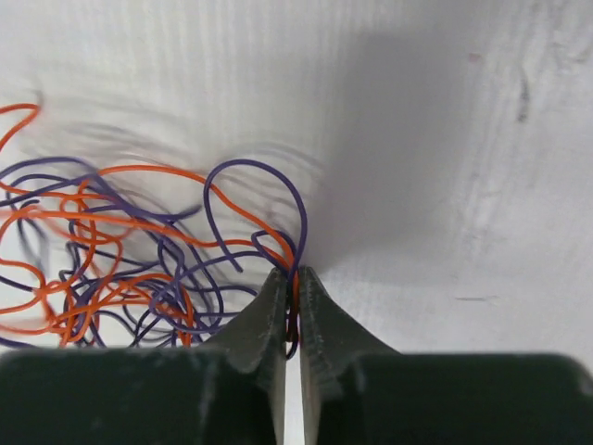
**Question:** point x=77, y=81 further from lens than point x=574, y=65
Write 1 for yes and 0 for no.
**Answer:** 1

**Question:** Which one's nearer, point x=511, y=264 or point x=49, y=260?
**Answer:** point x=511, y=264

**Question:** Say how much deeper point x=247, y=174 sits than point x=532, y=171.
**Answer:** approximately 2.8 centimetres

